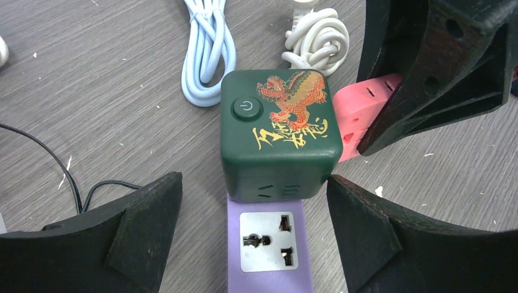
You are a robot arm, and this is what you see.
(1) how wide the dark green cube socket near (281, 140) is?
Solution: 5.4 centimetres
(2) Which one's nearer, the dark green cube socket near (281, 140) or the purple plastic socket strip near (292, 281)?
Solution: The dark green cube socket
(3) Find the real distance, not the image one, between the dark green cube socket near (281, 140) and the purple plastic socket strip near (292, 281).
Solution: 8.5 centimetres
